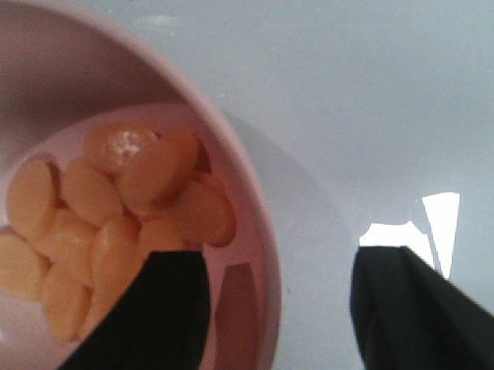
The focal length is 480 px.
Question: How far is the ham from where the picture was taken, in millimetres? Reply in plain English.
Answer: Approximately 154 millimeters.

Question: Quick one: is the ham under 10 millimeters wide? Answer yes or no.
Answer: no

